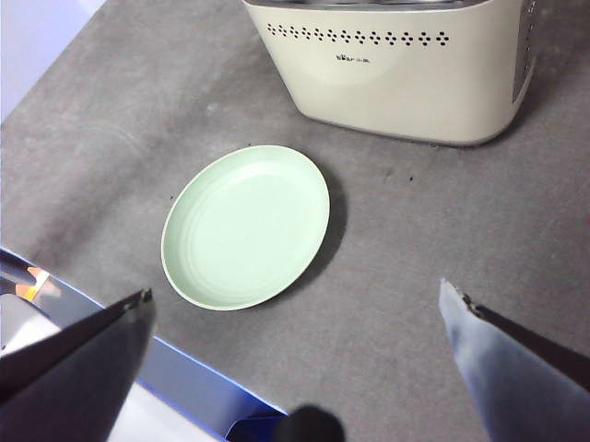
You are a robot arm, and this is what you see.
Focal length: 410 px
**For my depth test, please say which of the spot at (315, 44) and the spot at (119, 58) is the farther object.**
spot at (119, 58)

**Could you estimate how far the spot at (28, 202) is from the camera? [centimetres] Leave out the unit.**
62.9

**If I'm looking through this camera, how far away is the spot at (47, 176)? [centimetres] Leave out the unit.**
64.3

